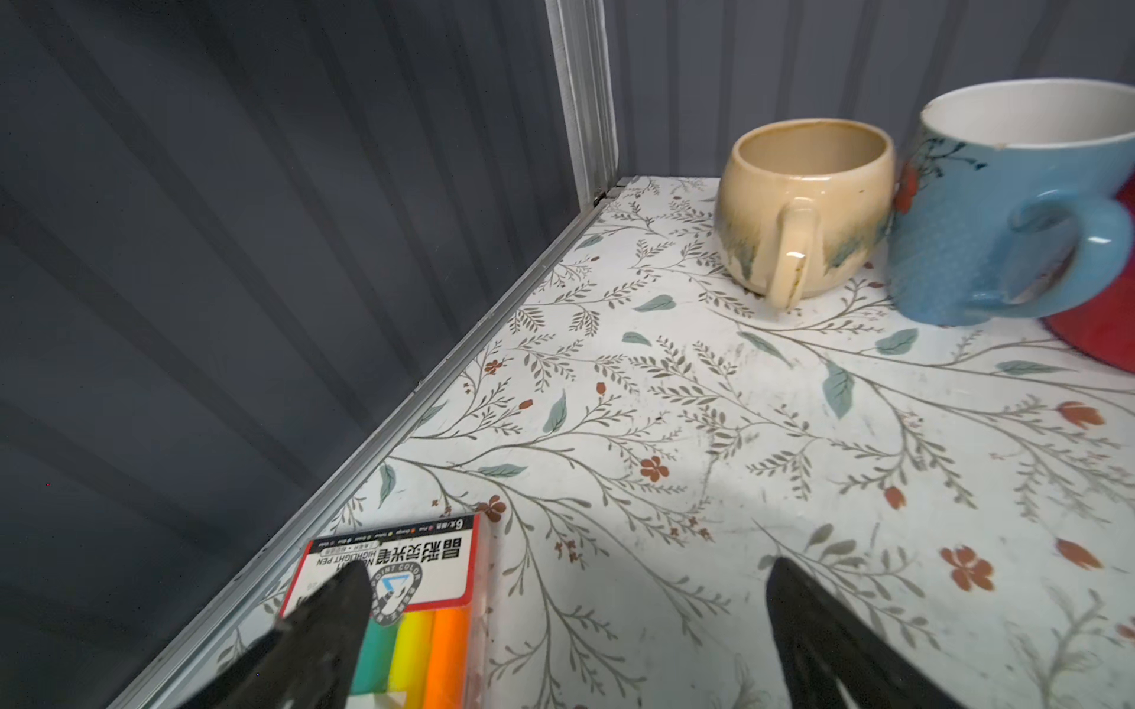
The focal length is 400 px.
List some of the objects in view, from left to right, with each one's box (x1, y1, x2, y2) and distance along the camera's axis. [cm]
highlighter pen pack: [281, 514, 488, 709], 16.4 cm
beige ceramic mug: [714, 119, 895, 310], 22.0 cm

